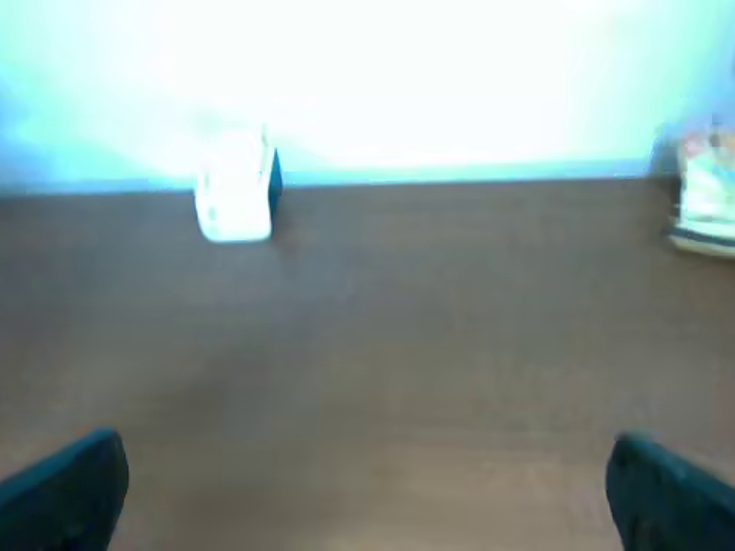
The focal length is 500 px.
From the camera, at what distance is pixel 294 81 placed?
62.5 cm

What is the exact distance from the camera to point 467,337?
0.452 metres

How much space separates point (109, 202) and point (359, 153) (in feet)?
1.248

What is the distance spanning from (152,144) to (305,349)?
43.4 cm

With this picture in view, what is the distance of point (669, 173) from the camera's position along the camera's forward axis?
0.636m

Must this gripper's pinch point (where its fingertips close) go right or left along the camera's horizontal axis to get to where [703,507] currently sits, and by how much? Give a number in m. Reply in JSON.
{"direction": "right", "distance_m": 0.048}

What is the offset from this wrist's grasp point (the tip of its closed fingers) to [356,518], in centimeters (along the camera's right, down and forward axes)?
(-0.7, 12.9, 23.9)

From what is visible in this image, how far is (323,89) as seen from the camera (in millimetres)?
627

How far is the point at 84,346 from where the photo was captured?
0.491 m

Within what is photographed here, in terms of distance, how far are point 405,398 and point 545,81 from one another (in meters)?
0.417

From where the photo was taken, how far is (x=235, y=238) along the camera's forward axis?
61.2 cm

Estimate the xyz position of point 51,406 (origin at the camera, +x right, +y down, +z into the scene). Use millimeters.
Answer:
(-280, 116, 435)

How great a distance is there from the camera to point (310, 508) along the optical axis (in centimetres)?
34.2

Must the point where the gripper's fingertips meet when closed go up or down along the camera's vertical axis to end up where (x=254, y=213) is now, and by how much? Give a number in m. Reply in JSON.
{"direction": "up", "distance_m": 0.108}

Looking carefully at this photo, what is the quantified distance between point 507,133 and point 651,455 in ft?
1.983

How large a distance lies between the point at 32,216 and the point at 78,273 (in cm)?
21.0

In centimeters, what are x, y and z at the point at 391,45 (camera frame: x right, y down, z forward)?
(2.8, -27.1, 58.3)

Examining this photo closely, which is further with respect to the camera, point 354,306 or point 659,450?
point 354,306

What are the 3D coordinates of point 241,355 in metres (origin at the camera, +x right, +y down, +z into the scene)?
(-0.117, 0.074, 0.460)

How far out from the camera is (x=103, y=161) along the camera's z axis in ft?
2.405

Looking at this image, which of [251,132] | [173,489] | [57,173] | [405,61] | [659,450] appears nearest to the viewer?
[659,450]

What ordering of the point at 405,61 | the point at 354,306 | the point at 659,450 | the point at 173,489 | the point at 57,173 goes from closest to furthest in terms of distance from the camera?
the point at 659,450 → the point at 173,489 → the point at 354,306 → the point at 405,61 → the point at 57,173

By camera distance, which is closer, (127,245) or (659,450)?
(659,450)

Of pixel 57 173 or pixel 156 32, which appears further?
pixel 57 173

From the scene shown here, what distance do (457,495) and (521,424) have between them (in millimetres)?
76

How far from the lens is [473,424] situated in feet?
1.246

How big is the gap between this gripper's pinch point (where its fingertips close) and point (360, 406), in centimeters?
31.8
